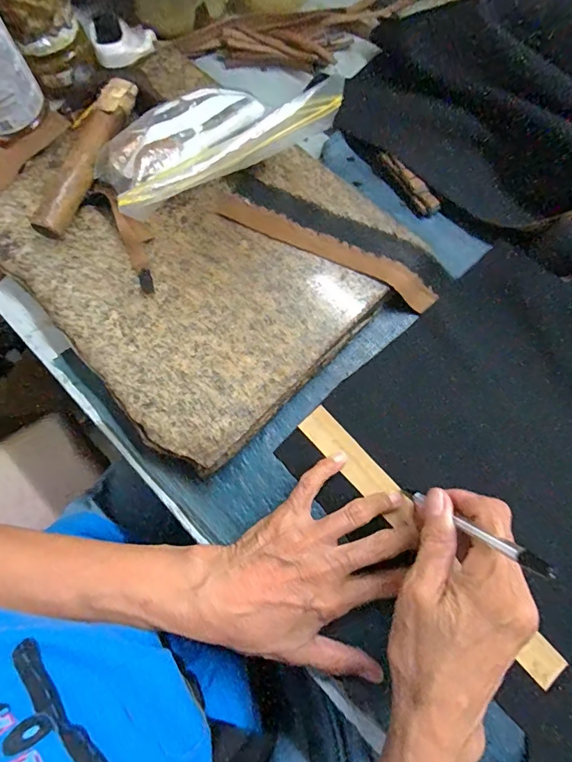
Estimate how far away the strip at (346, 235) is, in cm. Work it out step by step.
Edge pixels: (234, 188), (444, 290)
Real size ≈ 19.7 cm
Size in the image = √((444 - 234)² + (290 - 188)²) = 233 px
Focal length ≈ 440 px
Distance = focal length × real size / size in the image = 440 × 19.7 / 233 = 37.2 cm
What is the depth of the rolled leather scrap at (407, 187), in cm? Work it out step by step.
Edge pixels: (382, 151), (432, 214)
Real size ≈ 7.4 cm
Size in the image = √((432 - 382)² + (214 - 151)²) = 80 px
Distance = focal length × real size / size in the image = 440 × 7.4 / 80 = 40.7 cm
